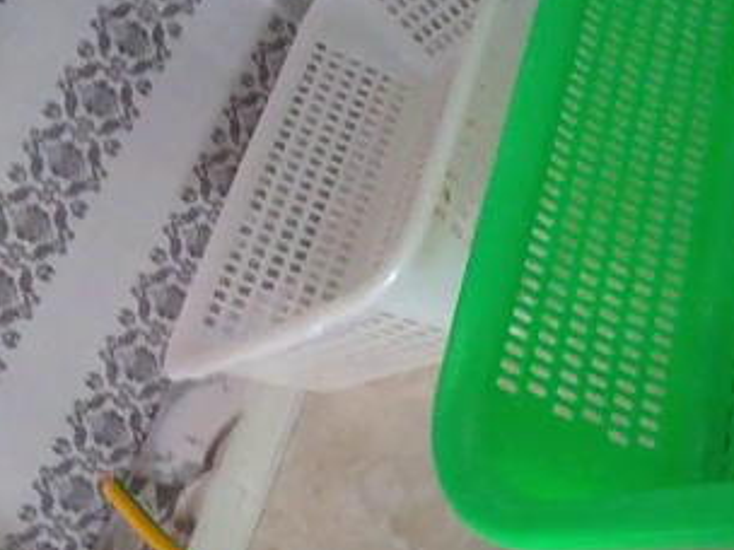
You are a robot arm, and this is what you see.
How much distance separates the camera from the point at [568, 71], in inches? Depth: 16.2in.
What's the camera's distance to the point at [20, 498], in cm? Somewhere near 72.3cm.
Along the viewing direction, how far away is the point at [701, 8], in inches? Estimated at 18.1in.
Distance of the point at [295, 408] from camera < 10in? No
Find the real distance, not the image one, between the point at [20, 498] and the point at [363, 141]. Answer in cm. Best guess: 38.7cm.
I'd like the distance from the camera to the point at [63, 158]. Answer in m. Close to 0.764m.
